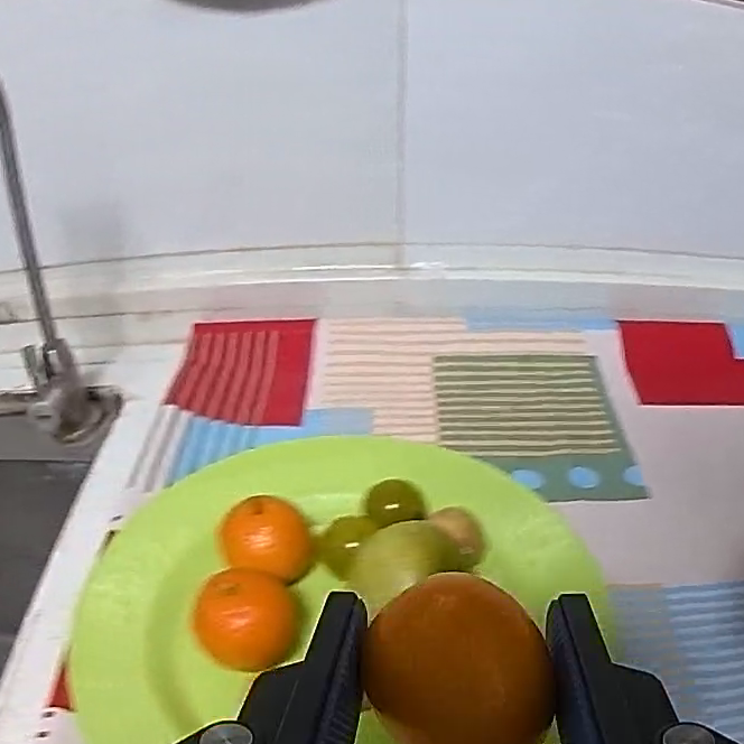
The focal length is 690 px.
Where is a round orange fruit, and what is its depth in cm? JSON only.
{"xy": [454, 665], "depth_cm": 10.1}
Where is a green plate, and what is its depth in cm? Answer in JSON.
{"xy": [142, 680], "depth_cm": 23.6}
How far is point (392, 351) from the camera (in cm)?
44.2
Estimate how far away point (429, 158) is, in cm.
41.9
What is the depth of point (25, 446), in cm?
39.0
